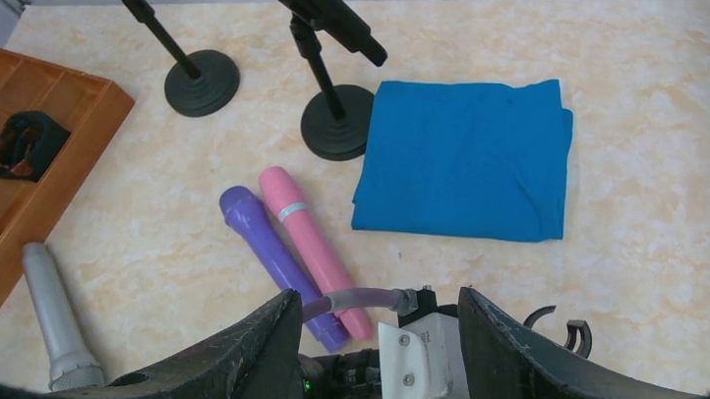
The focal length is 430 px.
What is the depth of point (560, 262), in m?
0.470
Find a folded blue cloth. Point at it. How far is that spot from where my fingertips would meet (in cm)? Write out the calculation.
Where the fingertips would meet: pixel (379, 294), depth: about 14.9 cm
Folded blue cloth: pixel (465, 159), depth: about 50.9 cm
Ahead = object depth - fingertip depth = 50.9 - 14.9 = 36.0 cm
Right of the fingertips: about 9.3 cm
Down from the fingertips: about -11.2 cm
Straight-line distance = sqrt(ahead^2 + right^2 + down^2) = sqrt(36.0^2 + 9.3^2 + (-11.2)^2) = 38.8 cm
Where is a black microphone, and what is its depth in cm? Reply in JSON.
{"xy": [342, 27], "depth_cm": 40.8}
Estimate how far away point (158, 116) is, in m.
0.621
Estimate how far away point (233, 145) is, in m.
0.583
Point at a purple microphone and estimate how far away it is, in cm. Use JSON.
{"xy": [268, 253], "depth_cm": 48.3}
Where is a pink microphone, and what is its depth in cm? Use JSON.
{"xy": [303, 233], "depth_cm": 48.6}
